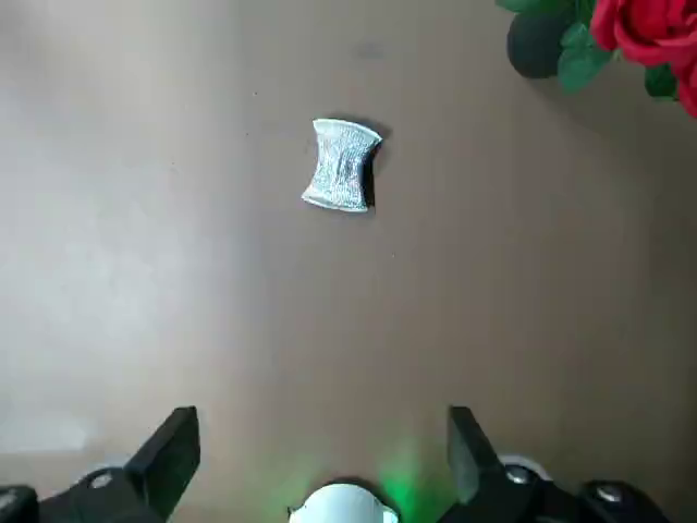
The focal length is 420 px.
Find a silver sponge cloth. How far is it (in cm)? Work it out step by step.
Position in the image: (346, 144)
Edge pixels: (335, 208), (349, 122)
Apparent span = √((349 - 335)² + (208 - 122)²) = 87 px
Real span ≈ 11.8 cm
Distance from the camera = focal length · real span / apparent span = 420 · 11.8 / 87 = 57.0 cm
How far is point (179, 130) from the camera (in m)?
0.592
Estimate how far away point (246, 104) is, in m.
0.580
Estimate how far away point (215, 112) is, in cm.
58.5
